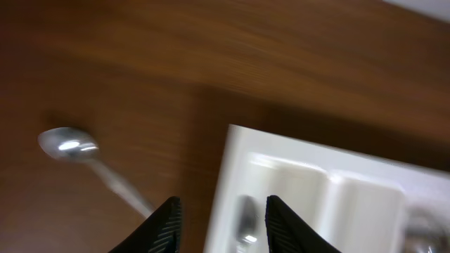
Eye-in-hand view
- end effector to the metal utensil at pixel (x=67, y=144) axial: 11 cm
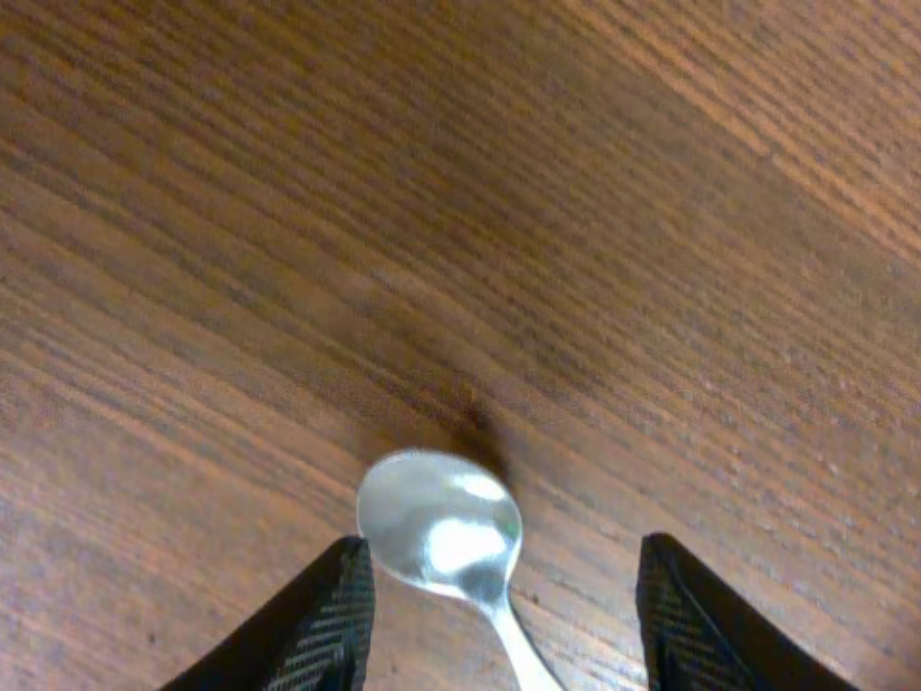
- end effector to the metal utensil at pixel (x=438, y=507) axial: 2 cm
